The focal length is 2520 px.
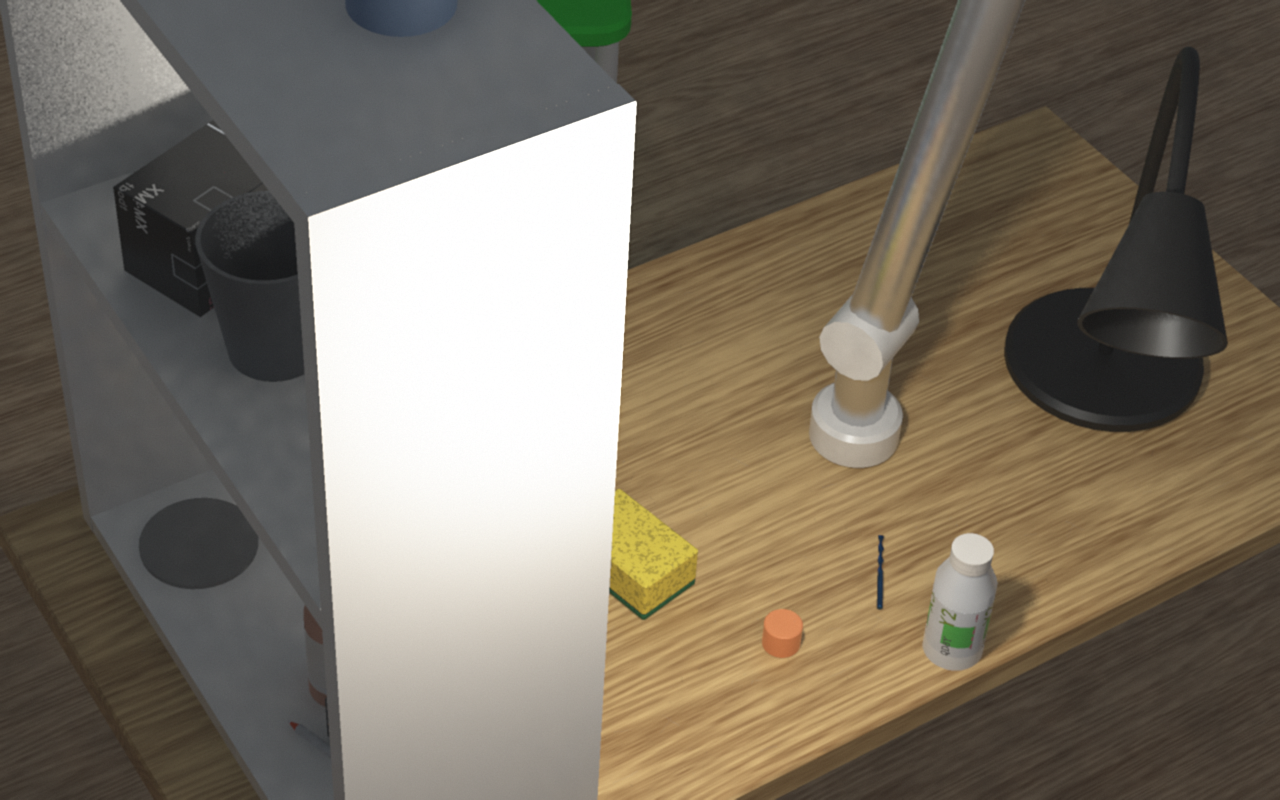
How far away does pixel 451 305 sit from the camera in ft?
4.34

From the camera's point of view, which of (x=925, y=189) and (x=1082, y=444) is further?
(x=1082, y=444)

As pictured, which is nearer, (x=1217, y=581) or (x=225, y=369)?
(x=225, y=369)

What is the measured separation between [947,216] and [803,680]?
553 millimetres

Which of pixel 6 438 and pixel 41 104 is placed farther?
pixel 6 438

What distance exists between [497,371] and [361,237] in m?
0.15

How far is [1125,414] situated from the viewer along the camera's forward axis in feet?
6.71

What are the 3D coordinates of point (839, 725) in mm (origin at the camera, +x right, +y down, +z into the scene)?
(145, 236, 1829)

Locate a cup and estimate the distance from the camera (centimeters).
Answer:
[254,306], 152.7 centimeters

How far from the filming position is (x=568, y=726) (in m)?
1.65

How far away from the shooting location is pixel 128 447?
189.2 centimetres

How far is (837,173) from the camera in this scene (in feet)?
11.70

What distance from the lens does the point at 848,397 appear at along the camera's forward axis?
198.0 centimetres

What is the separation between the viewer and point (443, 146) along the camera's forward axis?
4.157 ft

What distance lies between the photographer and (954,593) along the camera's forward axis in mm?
1817

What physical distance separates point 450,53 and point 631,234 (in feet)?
7.00

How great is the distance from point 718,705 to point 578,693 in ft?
0.77

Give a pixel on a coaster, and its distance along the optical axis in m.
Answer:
(198, 543), 1.898 m

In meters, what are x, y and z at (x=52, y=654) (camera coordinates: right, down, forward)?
(-0.674, 0.292, 2.890)
